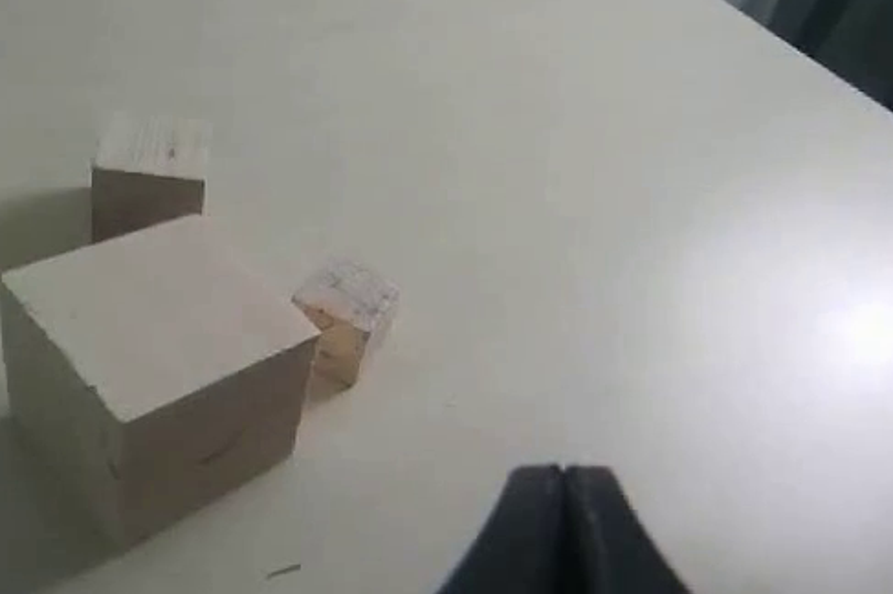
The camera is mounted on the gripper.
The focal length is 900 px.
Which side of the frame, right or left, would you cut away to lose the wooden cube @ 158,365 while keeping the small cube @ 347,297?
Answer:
left
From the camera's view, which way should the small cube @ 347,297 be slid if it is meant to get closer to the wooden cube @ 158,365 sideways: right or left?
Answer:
left
